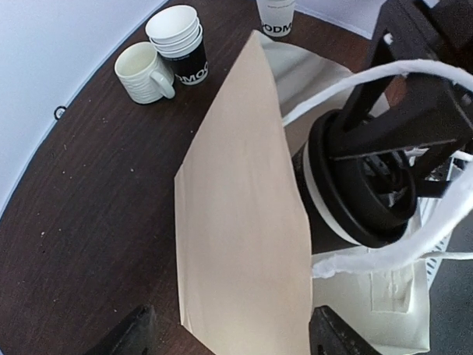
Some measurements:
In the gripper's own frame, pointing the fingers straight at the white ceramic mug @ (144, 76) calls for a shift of 15.9 centimeters left and 8.9 centimeters up.
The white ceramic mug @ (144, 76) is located 44.1 centimeters from the end effector's fingertips.
